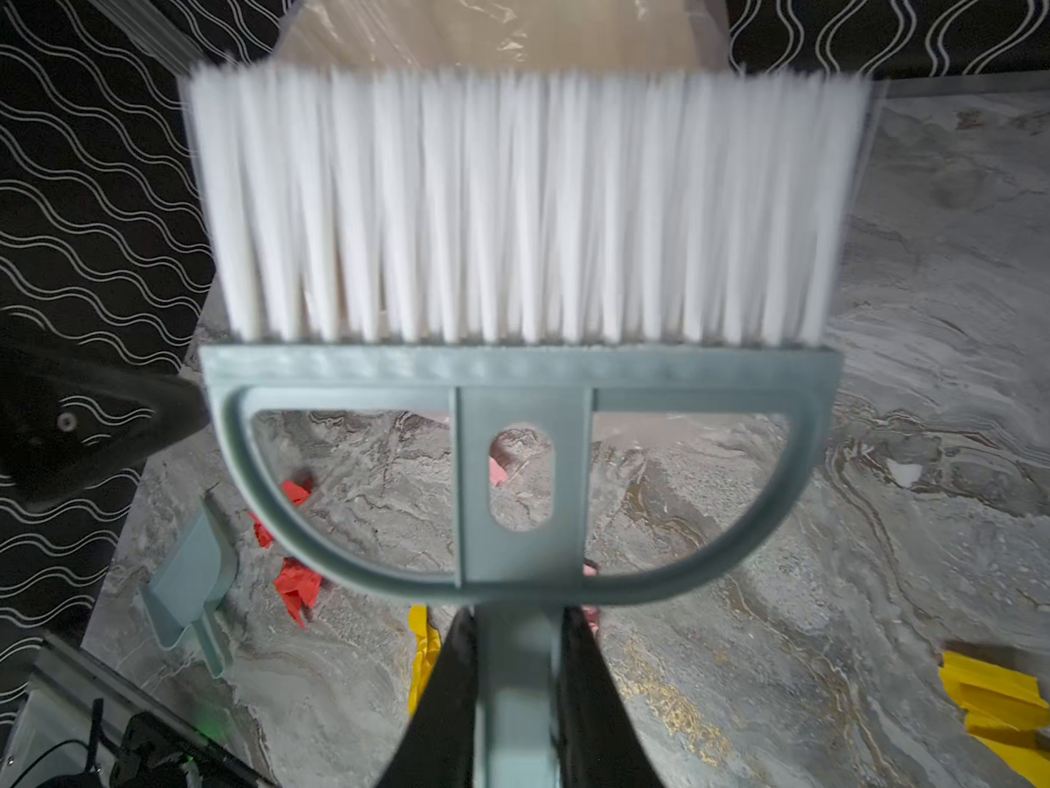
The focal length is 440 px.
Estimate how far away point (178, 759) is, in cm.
44.9
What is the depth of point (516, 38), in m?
0.274
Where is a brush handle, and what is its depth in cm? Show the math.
Location: (498, 387)
Endpoints: (232, 474), (809, 476)
Span in pixels = sqrt((809 - 232)^2 + (476 - 474)^2) = 577 px
Actual span: about 10.7 cm
Depth = focal length * actual span / span in pixels = 440 * 10.7 / 577 = 8.2 cm
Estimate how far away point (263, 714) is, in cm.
45.0
